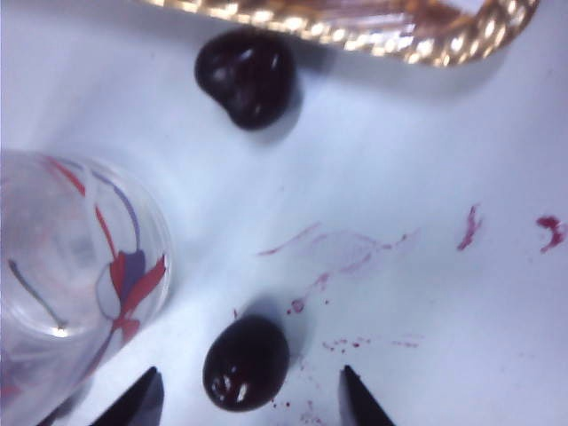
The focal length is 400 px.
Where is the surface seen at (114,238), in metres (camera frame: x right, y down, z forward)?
(-0.048, 0.007, 0.111)

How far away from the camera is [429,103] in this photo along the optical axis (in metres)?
0.129

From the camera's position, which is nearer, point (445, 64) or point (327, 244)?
point (445, 64)

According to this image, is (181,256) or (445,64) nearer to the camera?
(445,64)

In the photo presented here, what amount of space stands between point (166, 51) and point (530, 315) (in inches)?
5.90

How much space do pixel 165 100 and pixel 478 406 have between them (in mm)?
150

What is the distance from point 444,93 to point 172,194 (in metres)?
0.097

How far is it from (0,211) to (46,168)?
2.7 cm

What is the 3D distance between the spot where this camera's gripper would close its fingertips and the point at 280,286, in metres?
0.048

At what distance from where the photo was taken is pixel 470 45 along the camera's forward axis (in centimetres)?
10.5

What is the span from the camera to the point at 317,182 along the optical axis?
0.137 meters

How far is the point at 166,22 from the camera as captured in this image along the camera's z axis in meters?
0.138

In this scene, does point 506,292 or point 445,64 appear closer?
point 445,64

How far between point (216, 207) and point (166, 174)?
0.071 feet

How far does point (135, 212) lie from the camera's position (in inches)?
5.01

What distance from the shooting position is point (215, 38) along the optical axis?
0.385 feet

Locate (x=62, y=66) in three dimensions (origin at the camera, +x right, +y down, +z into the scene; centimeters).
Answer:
(-8.1, -5.2, 14.5)

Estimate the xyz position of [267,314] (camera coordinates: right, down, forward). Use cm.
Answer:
(-0.8, 3.7, 14.4)

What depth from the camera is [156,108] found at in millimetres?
142

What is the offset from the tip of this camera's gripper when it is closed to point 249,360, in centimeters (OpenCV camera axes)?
(-0.3, 0.9, 3.1)

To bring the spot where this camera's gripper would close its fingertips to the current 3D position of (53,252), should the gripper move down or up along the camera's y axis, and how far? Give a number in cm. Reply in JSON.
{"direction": "up", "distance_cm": 2.8}

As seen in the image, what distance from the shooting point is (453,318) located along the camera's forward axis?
135 millimetres

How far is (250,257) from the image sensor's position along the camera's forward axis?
0.469 ft

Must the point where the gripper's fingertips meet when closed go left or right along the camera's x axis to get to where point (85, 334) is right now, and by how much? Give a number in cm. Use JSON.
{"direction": "left", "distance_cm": 4.1}

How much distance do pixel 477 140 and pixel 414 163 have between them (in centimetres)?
2.0
